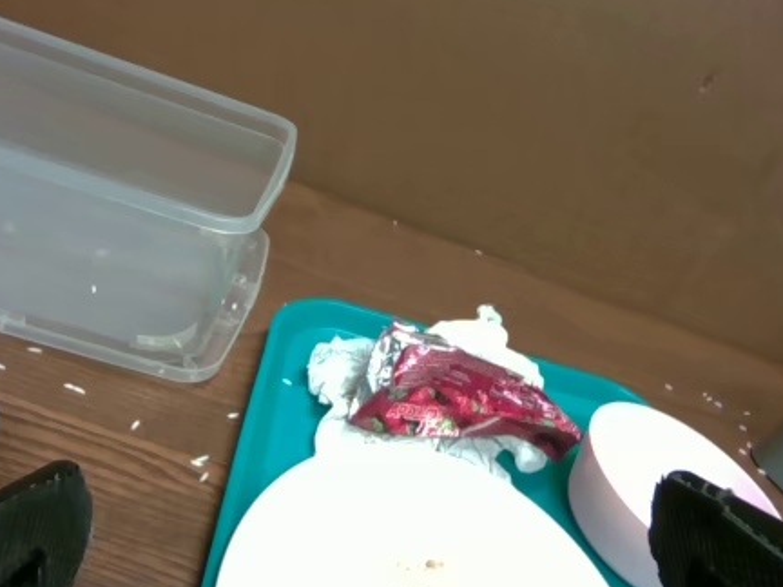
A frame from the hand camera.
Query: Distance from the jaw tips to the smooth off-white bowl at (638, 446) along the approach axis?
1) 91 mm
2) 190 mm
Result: 2
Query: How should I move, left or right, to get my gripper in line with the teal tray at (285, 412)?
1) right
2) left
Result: 2
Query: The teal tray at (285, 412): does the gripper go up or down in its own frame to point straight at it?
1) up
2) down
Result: 2
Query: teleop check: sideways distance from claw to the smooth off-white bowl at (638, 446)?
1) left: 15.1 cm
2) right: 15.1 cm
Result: 2
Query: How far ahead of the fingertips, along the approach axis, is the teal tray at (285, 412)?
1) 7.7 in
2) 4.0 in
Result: 1
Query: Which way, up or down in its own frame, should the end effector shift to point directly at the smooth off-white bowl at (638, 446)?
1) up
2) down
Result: 2
